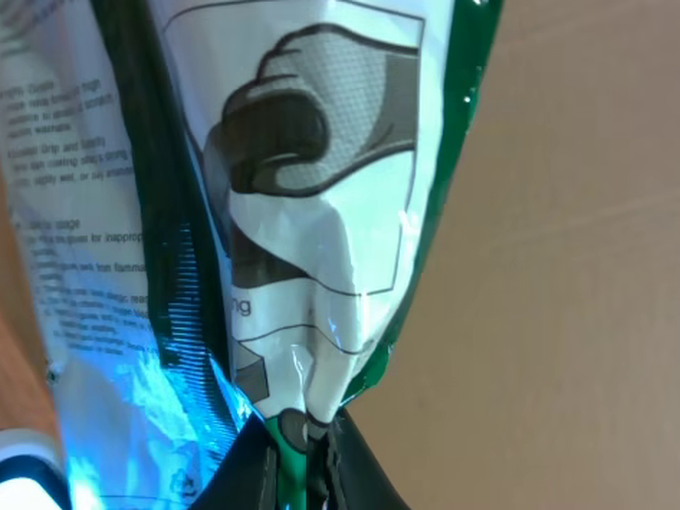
Range to the point at [633, 444], in cm? A rough figure will do. 26
Range to the point at [247, 464], in cm? A rough figure will do. 7
Range to the point at [558, 62], in cm? A rough figure will do. 20
Range to the point at [437, 255], in cm? A rough figure will do. 23
Range to the point at [6, 303], in cm? A rough figure will do. 24
Range to the point at [659, 227], in cm? A rough figure will do. 22
Tell me how far into the scene the point at [663, 244] sits, measured from the camera. Measure in cm. A rough figure will do. 22
Estimate the true distance between the point at [633, 444] and the point at [6, 303]. Measure in cm. A rough figure will do. 35
